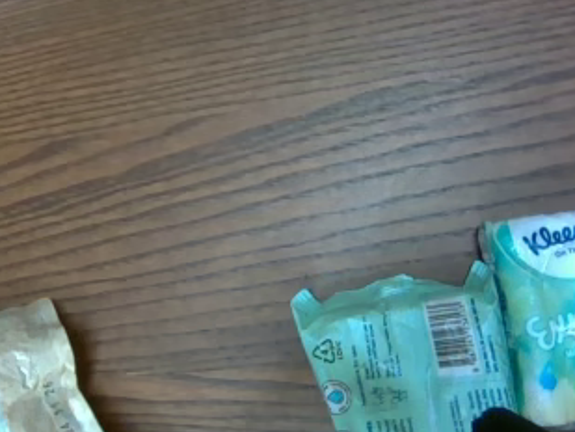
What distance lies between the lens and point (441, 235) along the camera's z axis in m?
0.266

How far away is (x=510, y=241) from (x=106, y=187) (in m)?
0.179

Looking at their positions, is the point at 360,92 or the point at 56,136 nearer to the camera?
the point at 360,92

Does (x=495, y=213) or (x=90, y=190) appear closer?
(x=495, y=213)

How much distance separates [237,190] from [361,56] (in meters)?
0.081

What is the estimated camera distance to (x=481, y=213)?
10.40 inches

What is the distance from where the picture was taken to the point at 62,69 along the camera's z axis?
0.299 m

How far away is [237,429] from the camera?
27.2 centimetres

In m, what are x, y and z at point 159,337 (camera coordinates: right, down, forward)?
(-0.061, 0.058, 0.280)

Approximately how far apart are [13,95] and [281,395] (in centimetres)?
20.5

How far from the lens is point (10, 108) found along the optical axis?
30.2cm

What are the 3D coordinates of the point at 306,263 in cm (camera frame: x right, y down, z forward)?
(0.7, 2.1, 27.3)

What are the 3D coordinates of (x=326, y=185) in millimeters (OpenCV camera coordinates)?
(16, -14, 274)

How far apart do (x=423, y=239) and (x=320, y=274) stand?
0.148 feet

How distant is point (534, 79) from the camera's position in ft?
0.870

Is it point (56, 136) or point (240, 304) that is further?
point (56, 136)

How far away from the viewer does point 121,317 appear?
0.931ft

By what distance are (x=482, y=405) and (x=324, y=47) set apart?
0.528 feet

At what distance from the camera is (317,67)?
279 millimetres

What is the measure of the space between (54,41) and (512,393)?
26.4 cm

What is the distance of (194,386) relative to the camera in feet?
0.905
